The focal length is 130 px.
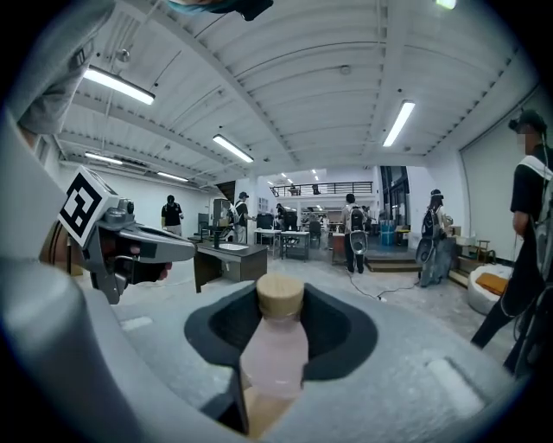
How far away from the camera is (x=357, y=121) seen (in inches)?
76.44

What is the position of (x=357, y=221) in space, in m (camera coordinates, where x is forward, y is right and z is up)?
(2.419, 1.577, -0.107)

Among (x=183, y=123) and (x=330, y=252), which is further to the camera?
(x=330, y=252)

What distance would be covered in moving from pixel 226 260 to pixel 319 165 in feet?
11.53

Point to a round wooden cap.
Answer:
(282,297)

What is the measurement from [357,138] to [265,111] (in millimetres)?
2096

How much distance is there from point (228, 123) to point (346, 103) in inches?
84.67

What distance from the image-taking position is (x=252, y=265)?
125.5 cm

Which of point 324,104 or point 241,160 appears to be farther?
point 241,160

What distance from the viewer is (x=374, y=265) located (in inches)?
101.69

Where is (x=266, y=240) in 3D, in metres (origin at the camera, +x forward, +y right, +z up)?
(4.344, -0.454, -0.795)

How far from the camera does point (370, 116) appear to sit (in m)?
1.73

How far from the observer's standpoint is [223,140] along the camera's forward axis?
2217 millimetres

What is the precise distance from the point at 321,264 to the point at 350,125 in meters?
3.30

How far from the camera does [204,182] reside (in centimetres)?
516.2

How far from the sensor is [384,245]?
404.7 centimetres

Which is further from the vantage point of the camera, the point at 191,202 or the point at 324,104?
the point at 191,202

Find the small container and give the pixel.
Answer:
(276, 349)

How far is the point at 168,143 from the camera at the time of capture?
7.872 ft
